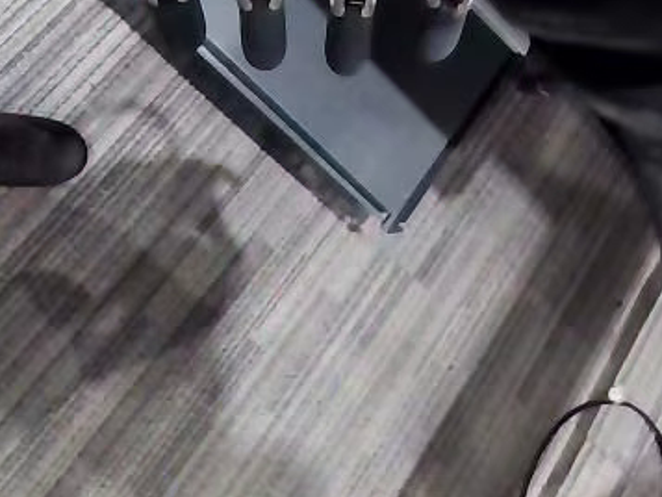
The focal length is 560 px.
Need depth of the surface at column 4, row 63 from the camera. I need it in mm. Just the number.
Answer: 524
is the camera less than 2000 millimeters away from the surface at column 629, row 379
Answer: Yep
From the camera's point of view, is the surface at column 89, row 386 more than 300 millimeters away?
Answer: Yep
